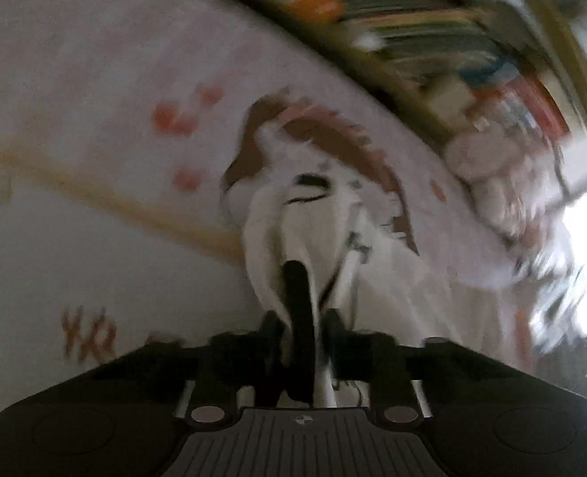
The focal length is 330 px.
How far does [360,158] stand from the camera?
33.1 cm

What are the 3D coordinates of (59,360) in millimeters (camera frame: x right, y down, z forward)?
(-99, 51, 106)

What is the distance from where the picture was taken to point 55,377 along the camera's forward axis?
0.333 feet

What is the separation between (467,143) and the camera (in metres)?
0.47

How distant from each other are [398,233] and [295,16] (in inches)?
12.69

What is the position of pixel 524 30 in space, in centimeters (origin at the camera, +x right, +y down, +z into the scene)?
(43.1, -39.5, 41.0)

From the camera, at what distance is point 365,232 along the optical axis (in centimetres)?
19.4

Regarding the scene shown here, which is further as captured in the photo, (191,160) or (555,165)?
(555,165)

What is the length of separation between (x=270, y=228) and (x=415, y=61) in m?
0.47

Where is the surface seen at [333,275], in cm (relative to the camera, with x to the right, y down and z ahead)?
(2.0, 1.9, 16.6)

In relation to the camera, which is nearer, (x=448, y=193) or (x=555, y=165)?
(x=448, y=193)

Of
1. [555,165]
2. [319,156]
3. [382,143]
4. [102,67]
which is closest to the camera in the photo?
[102,67]

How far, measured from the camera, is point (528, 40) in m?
0.43

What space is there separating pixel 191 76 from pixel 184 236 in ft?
0.49

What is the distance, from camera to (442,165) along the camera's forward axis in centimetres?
49.9

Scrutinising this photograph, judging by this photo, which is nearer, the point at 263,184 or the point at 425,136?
the point at 263,184

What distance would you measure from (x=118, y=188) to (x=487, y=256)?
48.8cm

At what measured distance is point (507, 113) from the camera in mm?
501

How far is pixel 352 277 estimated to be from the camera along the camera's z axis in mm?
174

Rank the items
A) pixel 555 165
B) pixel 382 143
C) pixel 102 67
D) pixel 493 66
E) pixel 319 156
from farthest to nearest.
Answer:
pixel 555 165
pixel 493 66
pixel 382 143
pixel 319 156
pixel 102 67

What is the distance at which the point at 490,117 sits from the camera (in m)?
0.47

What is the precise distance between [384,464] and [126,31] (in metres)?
0.32

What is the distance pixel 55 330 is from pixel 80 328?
0.01 meters
